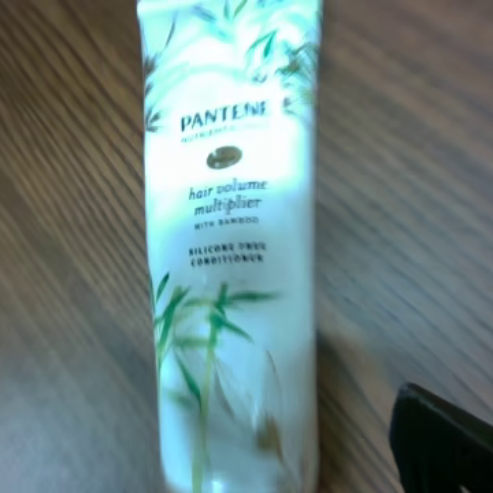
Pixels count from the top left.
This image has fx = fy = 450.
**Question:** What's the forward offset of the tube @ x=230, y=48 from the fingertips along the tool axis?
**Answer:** It's 102 millimeters.

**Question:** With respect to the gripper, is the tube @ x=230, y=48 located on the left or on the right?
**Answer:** Pretty sure it's right.

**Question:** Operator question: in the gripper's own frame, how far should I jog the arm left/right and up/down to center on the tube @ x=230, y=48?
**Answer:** Shift 16 millimeters to the right and 69 millimeters up.

